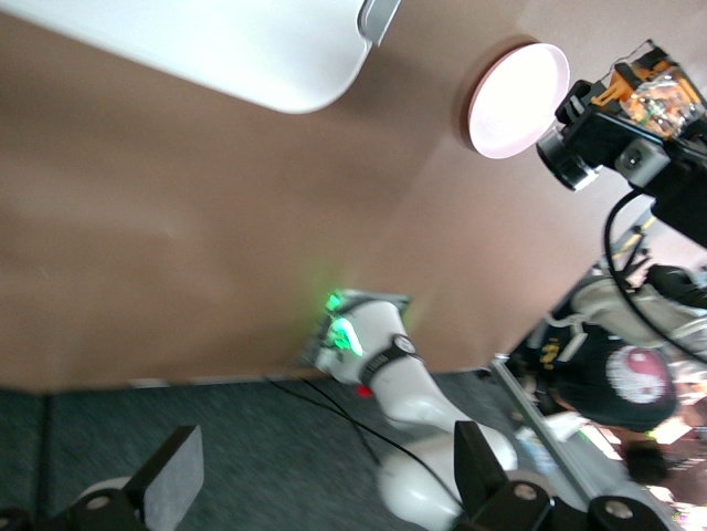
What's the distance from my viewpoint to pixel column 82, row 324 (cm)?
64.9 centimetres
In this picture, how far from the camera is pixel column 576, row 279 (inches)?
50.2 inches
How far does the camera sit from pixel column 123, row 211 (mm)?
556 millimetres
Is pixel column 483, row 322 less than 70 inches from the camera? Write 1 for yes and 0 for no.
1
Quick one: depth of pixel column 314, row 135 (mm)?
595 millimetres
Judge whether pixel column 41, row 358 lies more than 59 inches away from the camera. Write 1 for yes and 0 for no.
0
